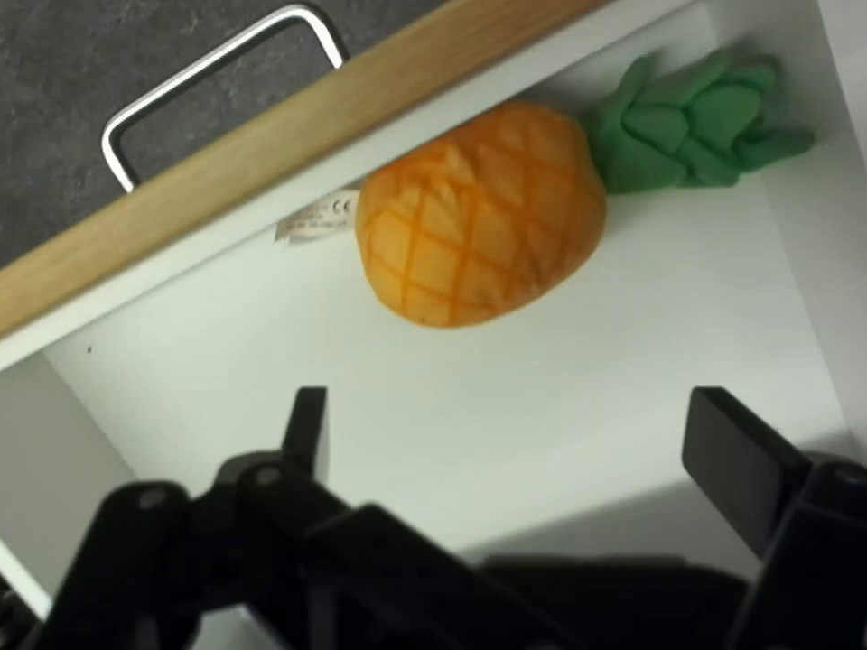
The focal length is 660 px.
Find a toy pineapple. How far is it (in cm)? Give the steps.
Location: (483, 217)
Endpoints: (368, 280), (774, 65)
Span in pixels = sqrt((774 - 368)^2 + (280 - 65)^2) = 459 px
Real span: about 15.8 cm
Depth = focal length * real span / span in pixels = 660 * 15.8 / 459 = 22.7 cm
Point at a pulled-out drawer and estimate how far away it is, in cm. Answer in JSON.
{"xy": [201, 369], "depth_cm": 36.6}
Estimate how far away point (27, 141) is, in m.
1.13
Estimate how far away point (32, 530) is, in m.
0.32
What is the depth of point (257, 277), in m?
0.34
